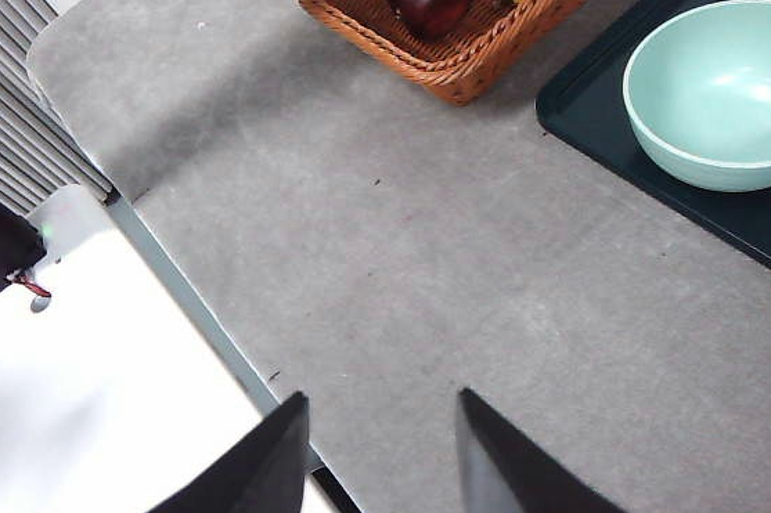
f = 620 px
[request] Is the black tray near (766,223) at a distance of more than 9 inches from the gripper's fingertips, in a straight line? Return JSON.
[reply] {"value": true}
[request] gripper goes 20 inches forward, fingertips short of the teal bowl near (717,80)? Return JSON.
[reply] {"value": false}
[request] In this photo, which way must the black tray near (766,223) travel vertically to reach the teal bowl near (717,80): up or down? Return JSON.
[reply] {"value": "up"}
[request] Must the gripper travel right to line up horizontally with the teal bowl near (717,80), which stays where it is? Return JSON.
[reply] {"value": true}
